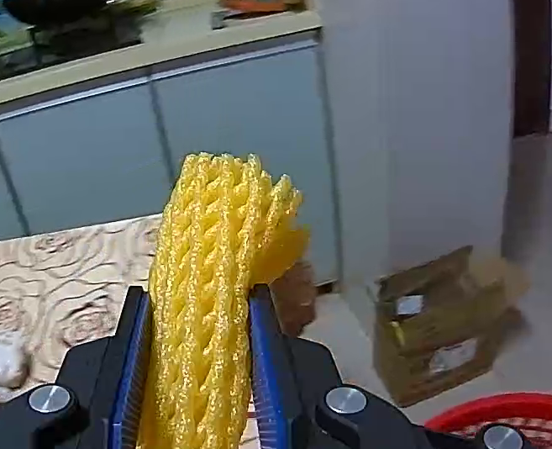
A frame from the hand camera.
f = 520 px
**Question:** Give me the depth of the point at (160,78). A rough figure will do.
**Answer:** around 102 centimeters

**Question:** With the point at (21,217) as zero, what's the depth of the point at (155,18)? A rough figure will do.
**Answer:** around 22 centimeters

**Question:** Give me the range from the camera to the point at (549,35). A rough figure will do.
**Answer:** around 196 centimeters

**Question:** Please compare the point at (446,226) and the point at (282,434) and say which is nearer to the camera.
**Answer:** the point at (282,434)

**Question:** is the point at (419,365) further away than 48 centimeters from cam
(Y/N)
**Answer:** Y

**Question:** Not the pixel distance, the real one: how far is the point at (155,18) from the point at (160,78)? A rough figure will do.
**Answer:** around 39 centimeters

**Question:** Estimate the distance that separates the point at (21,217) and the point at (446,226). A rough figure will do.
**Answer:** around 95 centimeters

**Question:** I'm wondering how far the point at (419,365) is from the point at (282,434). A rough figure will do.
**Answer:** around 104 centimeters

